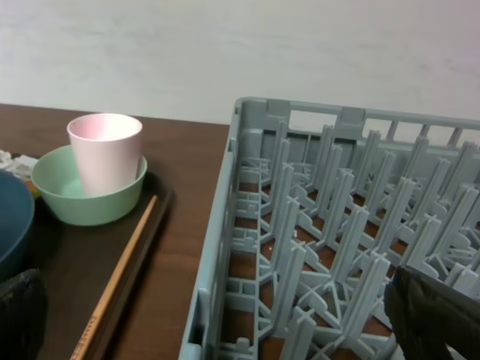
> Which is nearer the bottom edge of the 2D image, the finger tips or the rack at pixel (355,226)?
The finger tips.
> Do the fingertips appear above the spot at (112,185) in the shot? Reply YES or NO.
NO.
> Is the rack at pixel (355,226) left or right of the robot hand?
Right.
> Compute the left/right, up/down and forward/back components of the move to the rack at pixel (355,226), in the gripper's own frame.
11.0 centimetres to the right, 7.8 centimetres down and 15.4 centimetres forward.
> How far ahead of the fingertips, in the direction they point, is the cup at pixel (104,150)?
24.2 centimetres.
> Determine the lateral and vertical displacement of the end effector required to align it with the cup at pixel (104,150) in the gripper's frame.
10.5 centimetres to the left and 5.1 centimetres down.
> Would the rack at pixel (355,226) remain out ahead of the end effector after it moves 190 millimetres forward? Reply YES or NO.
NO.
